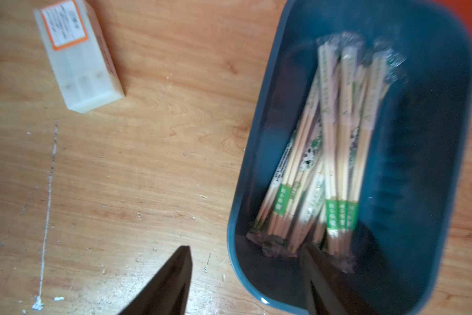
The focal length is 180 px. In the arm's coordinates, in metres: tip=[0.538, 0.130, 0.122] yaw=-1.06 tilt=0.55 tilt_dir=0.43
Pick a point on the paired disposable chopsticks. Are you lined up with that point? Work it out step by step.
Paired disposable chopsticks: at (331, 152)
Going straight down, the gripper lands at: (243, 211)
Error right in the picture ~ 0.094 m
Error up in the picture ~ 0.060 m
Picture right, in the arm's axes = (cos(yaw), sin(yaw)) = (cos(-1.06), sin(-1.06)) = (0.489, -0.872)
Picture up, in the arm's axes = (-sin(yaw), cos(yaw)) = (0.872, 0.489)
Move = error right * picture right + error up * picture up = 0.094 * (0.489, -0.872) + 0.060 * (0.872, 0.489) = (0.098, -0.053) m
Target = tip + move = (0.538, 0.130) + (0.098, -0.053) = (0.636, 0.077) m
Distance to move = sqrt(0.098**2 + (-0.053)**2) = 0.111 m
Lined up (within 0.02 m)? 0.111 >= 0.02, so no
